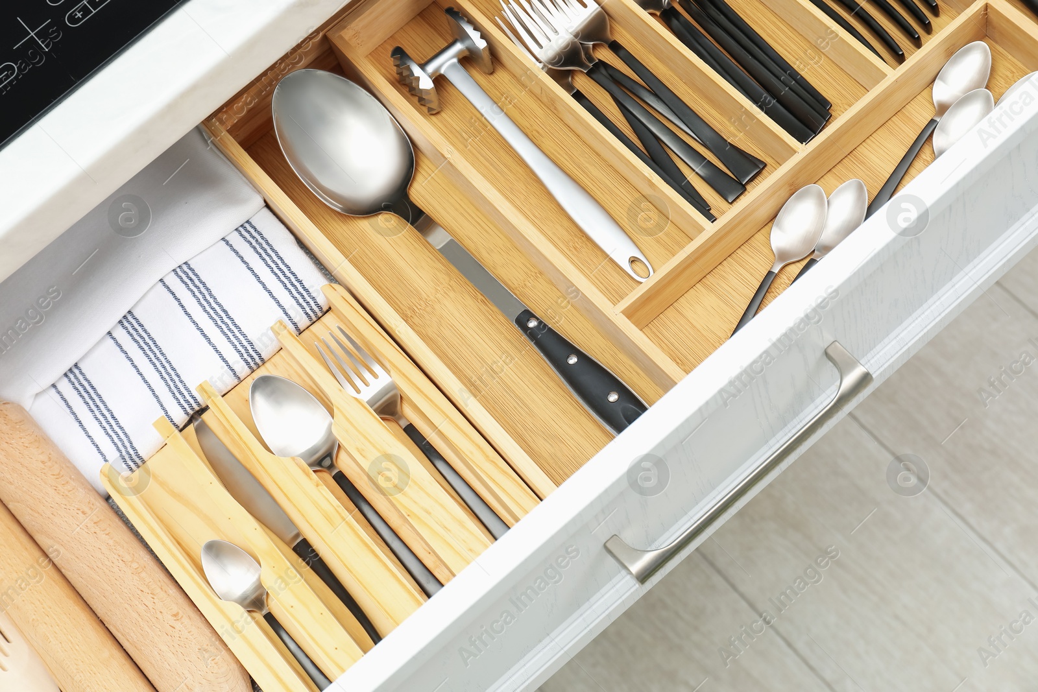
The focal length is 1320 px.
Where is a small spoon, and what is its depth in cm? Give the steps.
Pixel: (318, 451)
Opposite edges: (255, 379), (436, 591)
Size in pixels = √((436 - 255)² + (591 - 379)²) = 279 px
True size ≈ 19.6 cm
Depth = focal length × true size / size in pixels = 1320 × 19.6 / 279 = 92.7 cm
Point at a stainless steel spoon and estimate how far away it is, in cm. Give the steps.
Pixel: (381, 181)
Opposite edges: (281, 82), (630, 421)
Size in pixels = √((630 - 281)² + (421 - 82)²) = 487 px
True size ≈ 37.1 cm
Depth = focal length × true size / size in pixels = 1320 × 37.1 / 487 = 100.6 cm
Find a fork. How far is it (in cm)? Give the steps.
Pixel: (649, 140)
Opposite edges: (497, 20), (715, 217)
Size in pixels = √((715 - 497)² + (217 - 20)²) = 294 px
True size ≈ 22.4 cm
Depth = focal length × true size / size in pixels = 1320 × 22.4 / 294 = 100.6 cm
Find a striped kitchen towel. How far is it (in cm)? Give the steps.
Pixel: (181, 344)
Opposite edges: (60, 446), (299, 247)
Size in pixels = √((299 - 60)² + (446 - 247)²) = 311 px
True size ≈ 22.8 cm
Depth = focal length × true size / size in pixels = 1320 × 22.8 / 311 = 96.8 cm
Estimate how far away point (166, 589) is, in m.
0.90
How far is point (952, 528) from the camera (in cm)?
133.5
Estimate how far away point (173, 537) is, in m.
0.91
